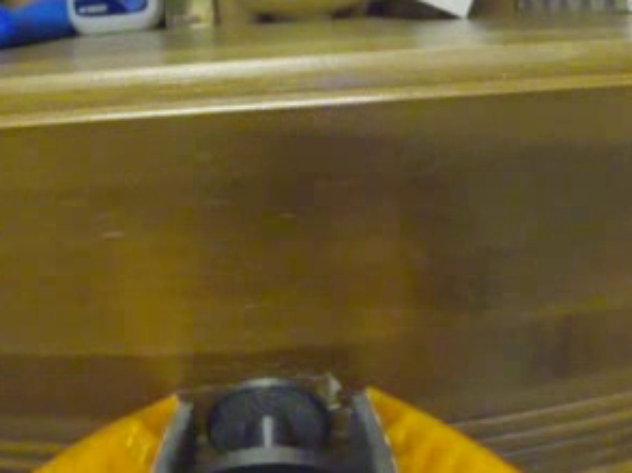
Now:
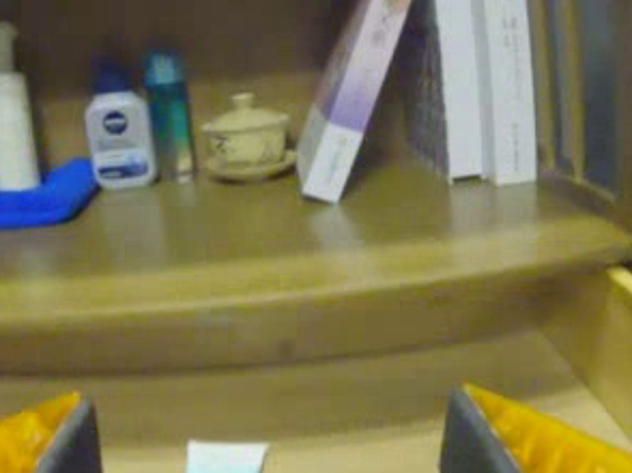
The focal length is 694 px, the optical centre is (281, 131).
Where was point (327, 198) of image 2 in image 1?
[447, 7]
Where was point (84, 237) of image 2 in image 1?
[26, 60]
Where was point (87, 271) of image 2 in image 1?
[3, 73]
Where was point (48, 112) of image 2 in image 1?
out of view
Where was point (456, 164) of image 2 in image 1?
out of view
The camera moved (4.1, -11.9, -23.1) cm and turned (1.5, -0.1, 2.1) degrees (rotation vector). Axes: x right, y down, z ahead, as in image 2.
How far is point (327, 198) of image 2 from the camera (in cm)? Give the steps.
Match in image 1: (447, 7)
Lens distortion: too large to triangulate
Depth ≈ 55.0 cm
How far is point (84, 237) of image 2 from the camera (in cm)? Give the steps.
Match in image 1: (26, 60)
Lens distortion: too large to triangulate
Depth ≈ 52.0 cm
